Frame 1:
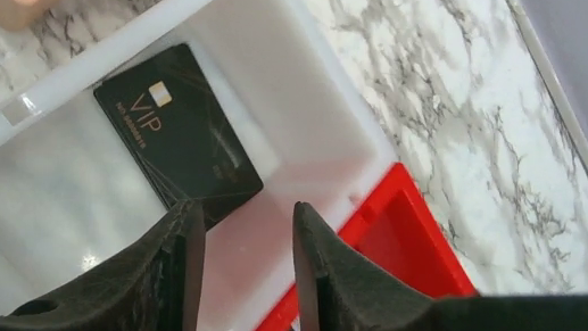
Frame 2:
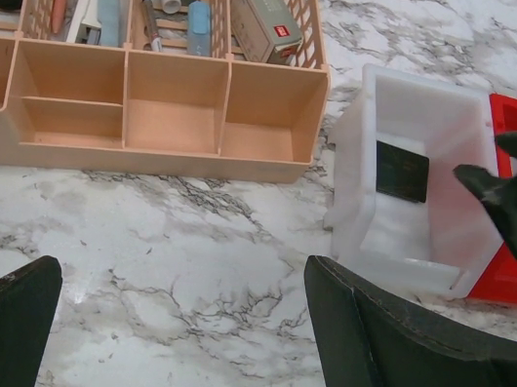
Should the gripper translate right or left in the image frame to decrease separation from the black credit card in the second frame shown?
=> Right.
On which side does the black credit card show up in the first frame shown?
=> Left.
